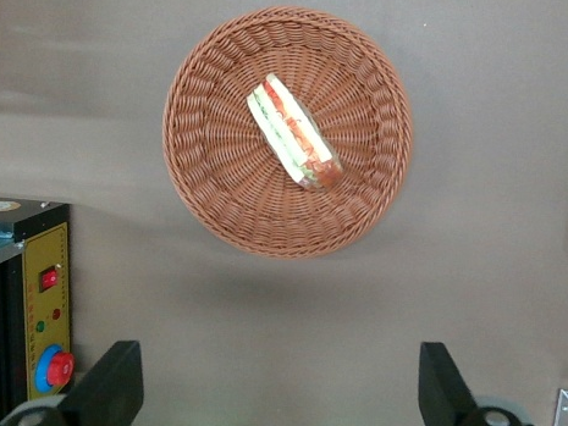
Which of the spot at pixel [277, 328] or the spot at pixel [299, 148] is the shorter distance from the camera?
The spot at pixel [299, 148]
